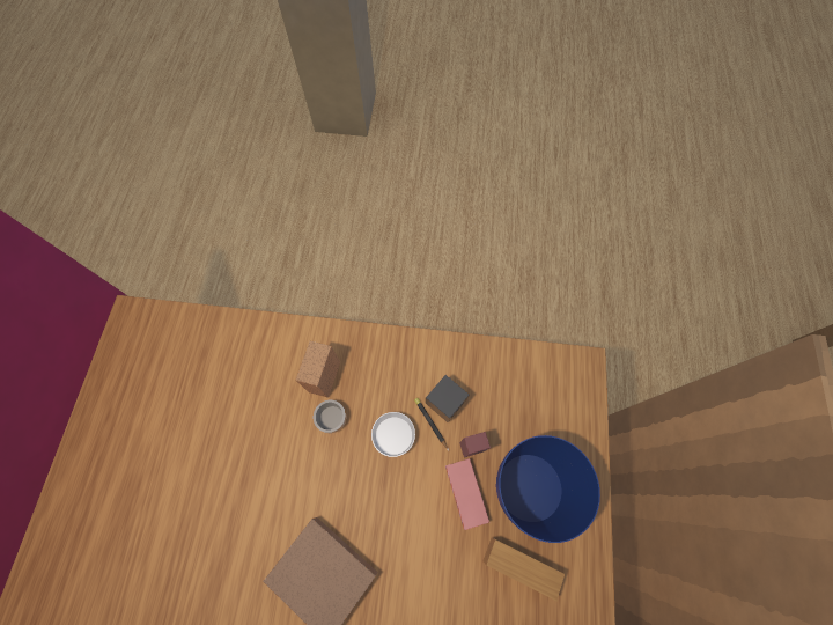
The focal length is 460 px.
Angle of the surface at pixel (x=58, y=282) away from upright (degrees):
0
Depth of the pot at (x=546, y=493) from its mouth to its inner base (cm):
12.0
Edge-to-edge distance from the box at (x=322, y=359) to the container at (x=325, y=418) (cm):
1.0
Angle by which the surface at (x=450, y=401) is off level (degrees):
0
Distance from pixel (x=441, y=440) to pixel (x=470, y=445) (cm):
8.8
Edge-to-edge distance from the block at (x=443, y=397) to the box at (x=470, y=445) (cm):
3.9
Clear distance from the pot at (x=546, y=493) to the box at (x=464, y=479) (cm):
2.6
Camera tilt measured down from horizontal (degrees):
69
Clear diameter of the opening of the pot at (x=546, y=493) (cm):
14.0
